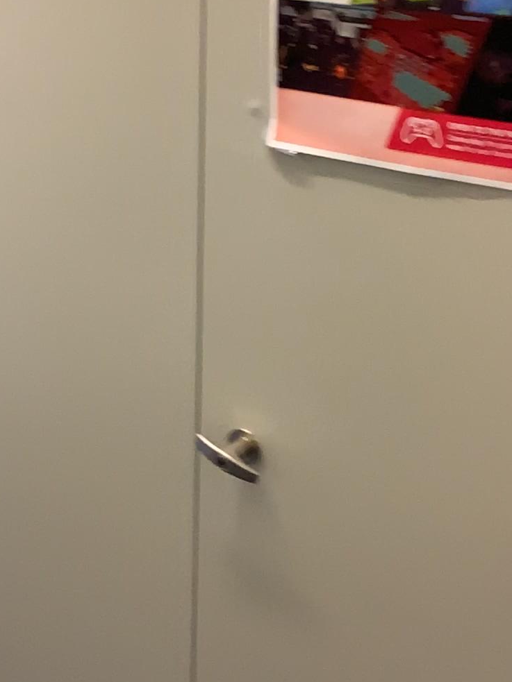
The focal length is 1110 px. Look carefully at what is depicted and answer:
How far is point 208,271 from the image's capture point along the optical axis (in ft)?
3.87

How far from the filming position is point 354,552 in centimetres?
119

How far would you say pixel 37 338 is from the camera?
137 centimetres

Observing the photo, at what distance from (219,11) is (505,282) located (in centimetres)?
38

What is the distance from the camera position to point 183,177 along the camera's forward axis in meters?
1.16

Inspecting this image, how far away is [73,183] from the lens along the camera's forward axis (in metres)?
1.25

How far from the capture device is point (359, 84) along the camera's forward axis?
1002 millimetres

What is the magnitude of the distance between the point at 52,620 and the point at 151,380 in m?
0.45

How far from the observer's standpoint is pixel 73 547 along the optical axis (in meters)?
1.46

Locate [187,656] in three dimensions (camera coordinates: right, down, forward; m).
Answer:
(-0.08, 0.39, 1.40)

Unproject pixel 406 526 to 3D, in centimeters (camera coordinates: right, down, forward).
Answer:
(15, 19, 114)

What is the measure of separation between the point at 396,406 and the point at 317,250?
0.57 ft

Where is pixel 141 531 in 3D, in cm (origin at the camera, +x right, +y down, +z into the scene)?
(-14, 23, 137)

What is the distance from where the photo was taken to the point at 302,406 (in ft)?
3.85

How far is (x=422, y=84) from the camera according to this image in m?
0.97
